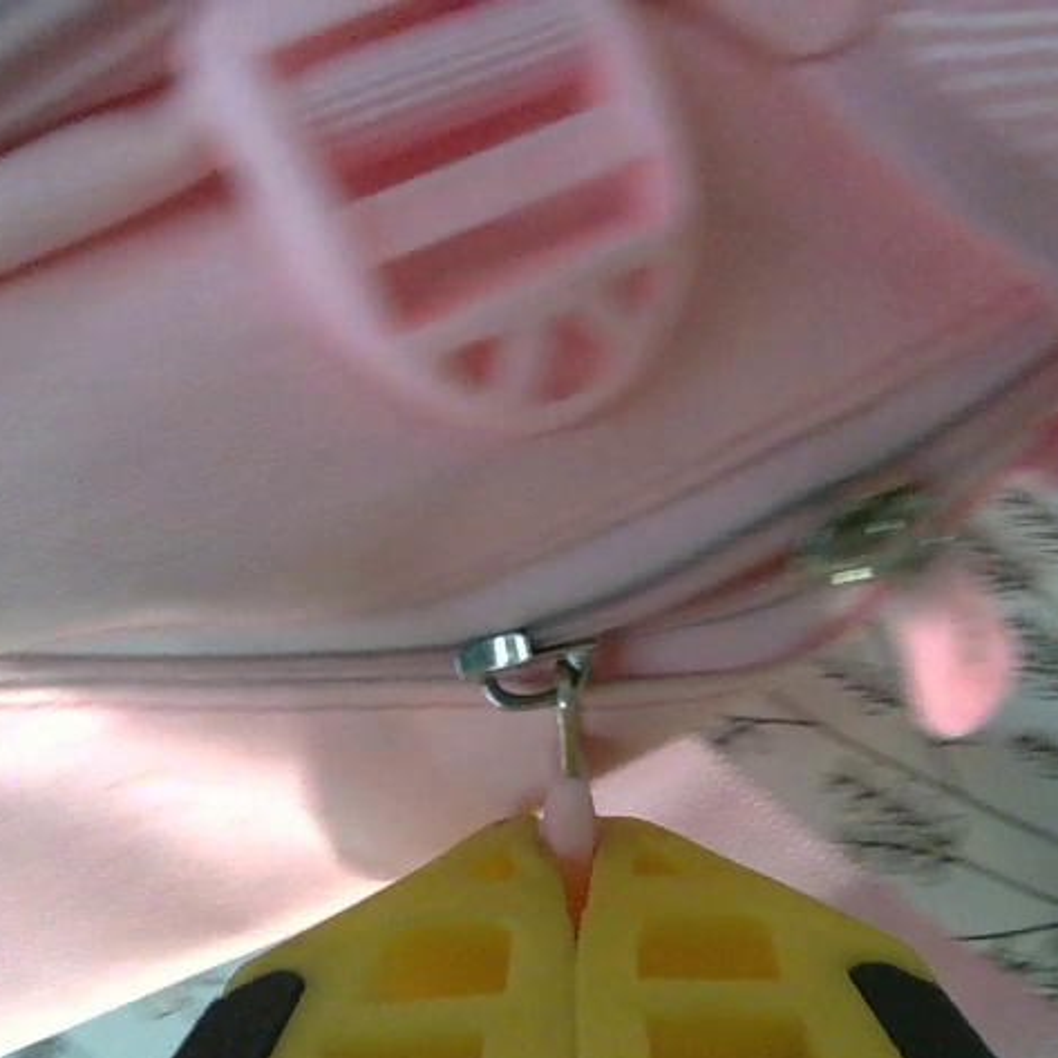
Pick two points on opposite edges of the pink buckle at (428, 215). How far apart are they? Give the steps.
True size ≈ 3.5 cm
Edge pixels: (256, 215), (690, 215)
Size in the image = 690 − 256 = 434 px
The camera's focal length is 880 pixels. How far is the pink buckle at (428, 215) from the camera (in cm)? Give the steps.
Depth = focal length × true size ÷ size in the image = 880 × 3.5 ÷ 434 = 7.1 cm
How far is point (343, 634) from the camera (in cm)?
8.2
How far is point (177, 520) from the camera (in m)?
0.072
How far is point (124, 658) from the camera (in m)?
0.082
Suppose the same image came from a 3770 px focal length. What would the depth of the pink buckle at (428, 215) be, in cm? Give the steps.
Depth = focal length × true size ÷ size in the image = 3770 × 3.5 ÷ 434 = 30.4 cm
